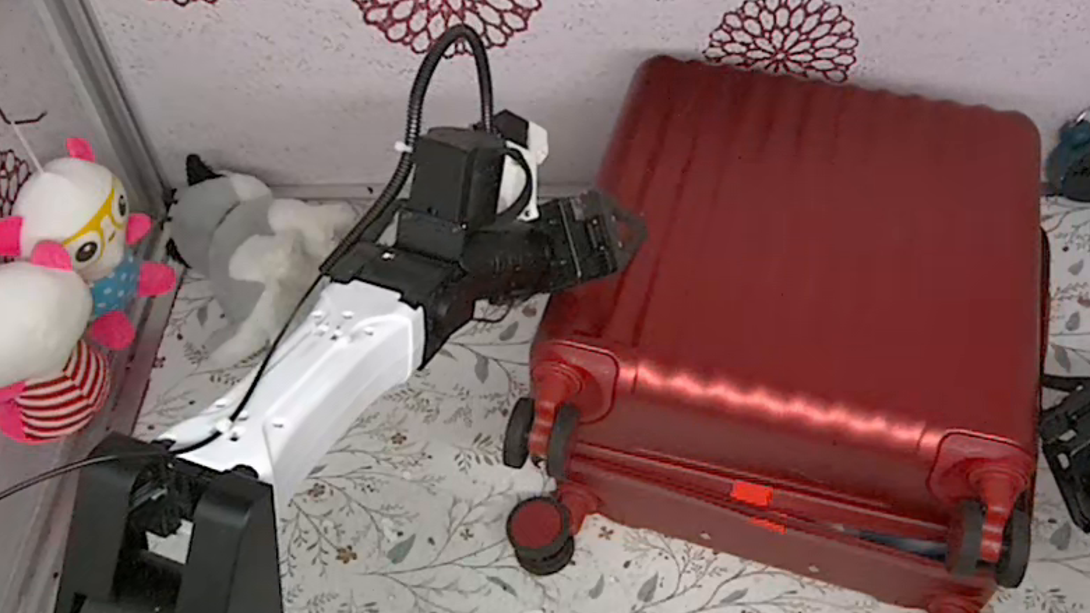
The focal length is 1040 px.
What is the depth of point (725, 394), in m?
0.784
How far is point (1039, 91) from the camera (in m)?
1.174
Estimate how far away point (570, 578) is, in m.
0.935
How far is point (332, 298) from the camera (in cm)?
63.5
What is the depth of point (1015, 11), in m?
1.108
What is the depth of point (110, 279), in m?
1.023
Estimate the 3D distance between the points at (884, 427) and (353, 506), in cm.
50.2
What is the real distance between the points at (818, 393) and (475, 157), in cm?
31.5
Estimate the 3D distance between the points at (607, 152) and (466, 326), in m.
0.321
